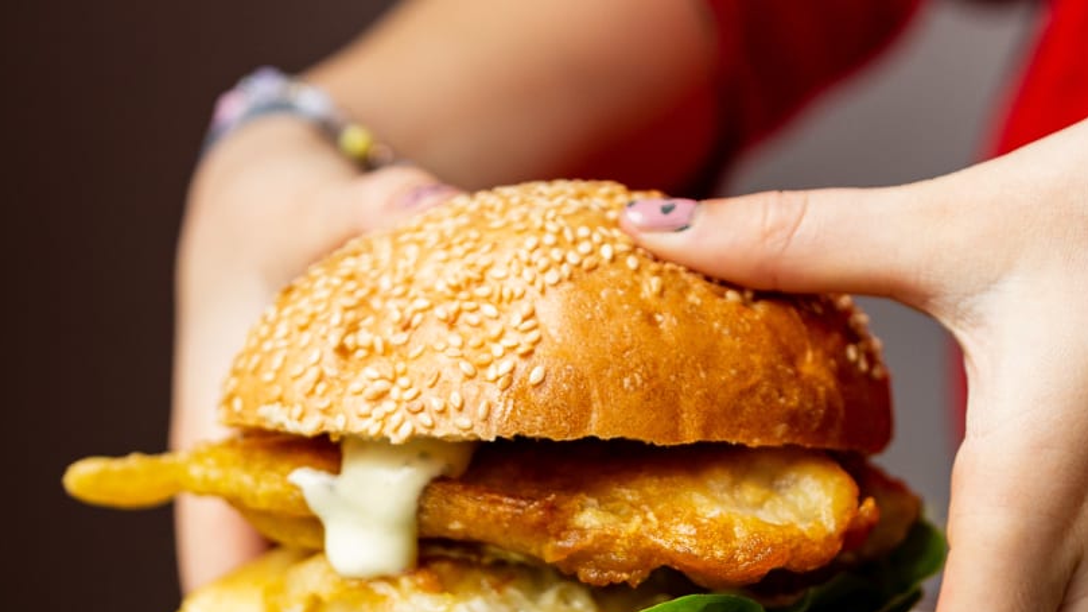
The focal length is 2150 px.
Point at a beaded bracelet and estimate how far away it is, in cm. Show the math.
Position in the image: (298, 105)
Edges: (222, 95), (395, 151)
Size in the image = √((395 - 222)² + (151 - 95)²) = 182 px
Physical size ≈ 4.5 cm
Distance = focal length · physical size / size in the image = 2150 · 4.5 / 182 = 53.2 cm
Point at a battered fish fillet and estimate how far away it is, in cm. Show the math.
Position in the image: (551, 506)
Edges: (63, 477), (905, 526)
Size in the image = √((905 - 63)² + (526 - 477)²) = 843 px
Physical size ≈ 13.9 cm
Distance = focal length · physical size / size in the image = 2150 · 13.9 / 843 = 35.5 cm
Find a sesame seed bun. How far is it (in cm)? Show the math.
Position in the image: (548, 340)
Edges: (260, 322), (882, 368)
Size in the image = √((882 - 260)² + (368 - 322)²) = 624 px
Physical size ≈ 10.2 cm
Distance = focal length · physical size / size in the image = 2150 · 10.2 / 624 = 35.1 cm
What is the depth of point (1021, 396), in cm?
31.7
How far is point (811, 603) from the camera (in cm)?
36.8
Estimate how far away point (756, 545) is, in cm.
34.3
